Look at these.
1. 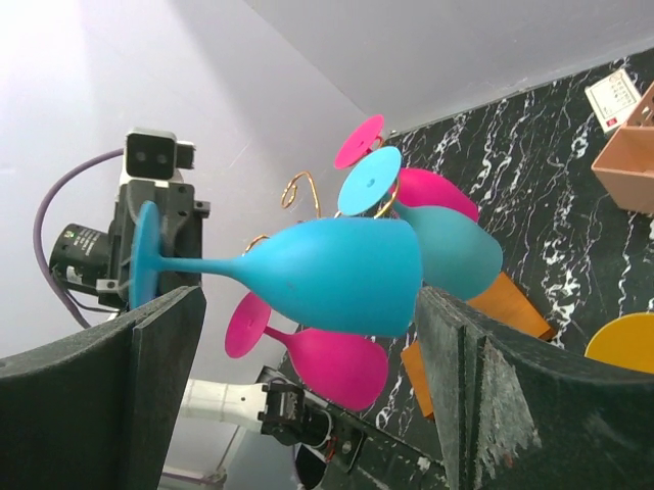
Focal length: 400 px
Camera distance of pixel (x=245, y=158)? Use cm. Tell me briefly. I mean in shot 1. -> About 95.8 centimetres.
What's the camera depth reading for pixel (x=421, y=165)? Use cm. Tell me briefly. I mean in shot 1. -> Looks like 94.0 centimetres.
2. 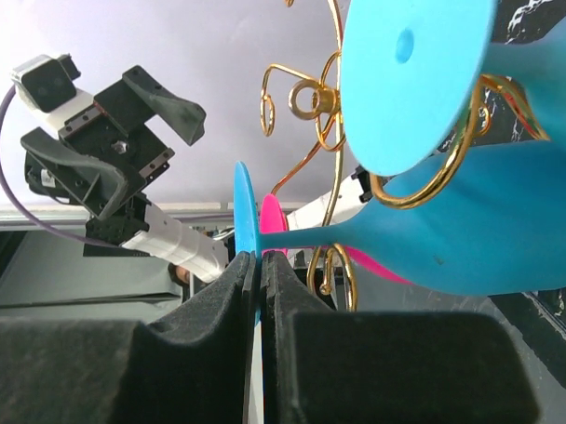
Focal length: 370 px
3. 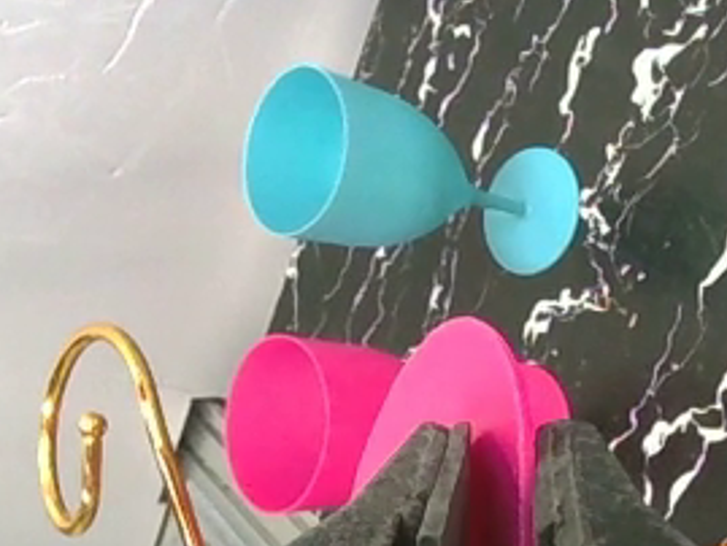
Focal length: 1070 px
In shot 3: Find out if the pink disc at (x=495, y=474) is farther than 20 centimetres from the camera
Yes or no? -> no
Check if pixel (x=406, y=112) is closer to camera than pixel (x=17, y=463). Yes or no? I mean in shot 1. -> no
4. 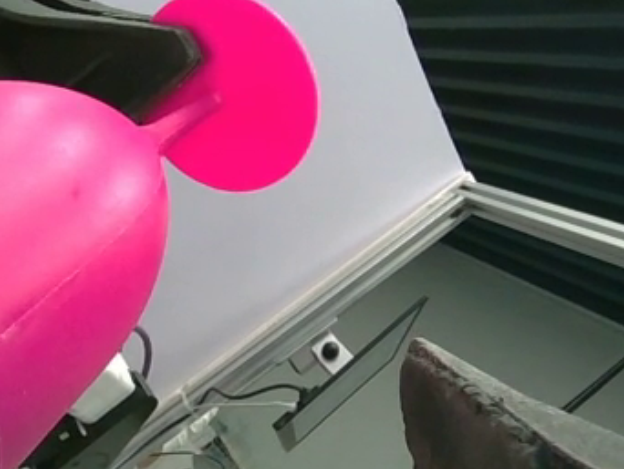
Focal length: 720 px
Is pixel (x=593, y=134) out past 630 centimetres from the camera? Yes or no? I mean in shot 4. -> no
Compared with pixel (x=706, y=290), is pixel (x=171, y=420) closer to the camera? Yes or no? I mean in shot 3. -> no
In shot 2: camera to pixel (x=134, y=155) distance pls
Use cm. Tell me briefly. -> Approximately 38.3 centimetres.
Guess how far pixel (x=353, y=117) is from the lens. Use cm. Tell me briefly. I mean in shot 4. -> Close to 90.2 centimetres.
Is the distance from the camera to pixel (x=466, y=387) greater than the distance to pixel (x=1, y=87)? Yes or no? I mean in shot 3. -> no
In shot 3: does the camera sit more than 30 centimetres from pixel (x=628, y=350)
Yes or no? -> yes
